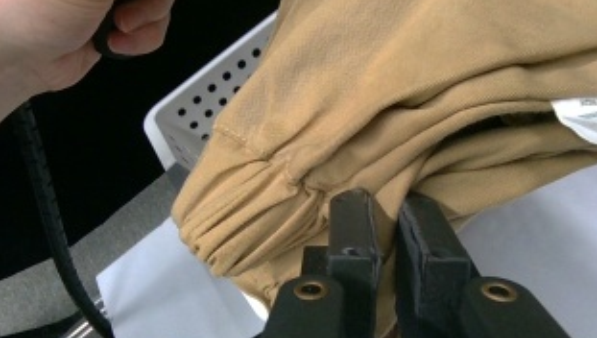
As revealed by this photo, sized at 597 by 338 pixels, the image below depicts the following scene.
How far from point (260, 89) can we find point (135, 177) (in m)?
1.050

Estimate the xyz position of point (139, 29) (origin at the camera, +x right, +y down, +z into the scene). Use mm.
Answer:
(-74, -65, 206)

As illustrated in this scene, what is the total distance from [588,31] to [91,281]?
1.421 m

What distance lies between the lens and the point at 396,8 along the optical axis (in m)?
0.105

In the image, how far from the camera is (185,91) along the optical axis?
12.84 inches

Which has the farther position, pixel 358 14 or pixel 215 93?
pixel 215 93

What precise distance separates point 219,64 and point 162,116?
2.30 inches

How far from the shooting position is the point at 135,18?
0.646ft

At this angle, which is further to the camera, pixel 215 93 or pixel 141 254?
pixel 141 254

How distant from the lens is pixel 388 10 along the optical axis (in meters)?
0.106

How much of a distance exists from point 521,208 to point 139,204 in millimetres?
1223

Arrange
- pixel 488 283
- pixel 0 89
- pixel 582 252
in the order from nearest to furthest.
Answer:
pixel 488 283 < pixel 0 89 < pixel 582 252

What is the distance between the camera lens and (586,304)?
0.713 ft

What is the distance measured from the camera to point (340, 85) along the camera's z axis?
10.1 cm

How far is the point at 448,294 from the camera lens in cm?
7.2

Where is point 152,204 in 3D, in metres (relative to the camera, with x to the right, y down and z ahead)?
(-0.431, 0.108, 1.284)

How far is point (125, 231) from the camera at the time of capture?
1.290 m
